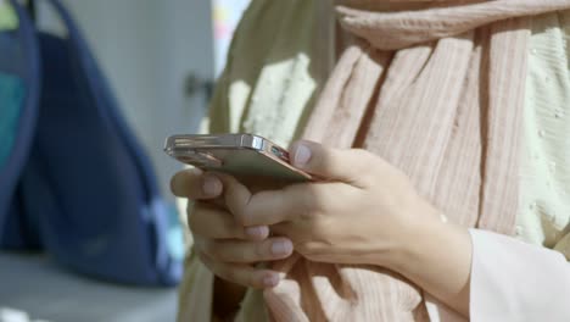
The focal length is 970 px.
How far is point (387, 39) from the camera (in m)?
0.851
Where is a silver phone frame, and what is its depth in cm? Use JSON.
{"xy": [228, 143], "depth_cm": 66.9}
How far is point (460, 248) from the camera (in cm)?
74.7
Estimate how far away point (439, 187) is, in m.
0.784
